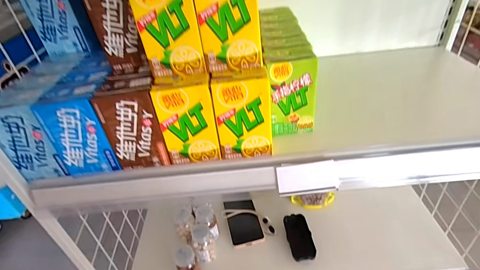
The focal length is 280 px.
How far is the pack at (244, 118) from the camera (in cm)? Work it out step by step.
Endpoints: (241, 71), (241, 158)
Real size ~ 10.4 cm
Size in pixels = 158 - 71 = 87 px
Distance = focal length * real size / size in pixels = 280 * 10.4 / 87 = 33.5 cm
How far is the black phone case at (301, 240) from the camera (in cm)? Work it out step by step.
Endpoints: (292, 214), (306, 259)
Real size ~ 10.6 cm
Size in pixels = sqrt((306 - 292)**2 + (259 - 214)**2) = 47 px
Distance = focal length * real size / size in pixels = 280 * 10.6 / 47 = 63.1 cm
